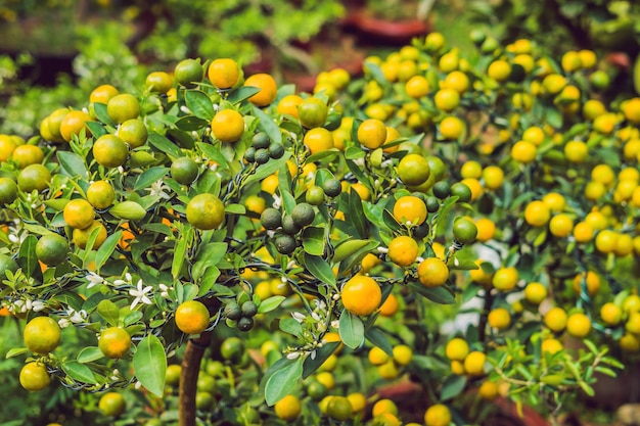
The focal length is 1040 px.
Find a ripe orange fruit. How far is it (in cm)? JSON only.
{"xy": [206, 211], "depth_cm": 96.7}
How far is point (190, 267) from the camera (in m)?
1.017
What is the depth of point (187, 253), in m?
1.018
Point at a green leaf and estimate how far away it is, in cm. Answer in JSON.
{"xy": [150, 365], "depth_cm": 94.7}
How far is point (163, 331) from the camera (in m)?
1.008
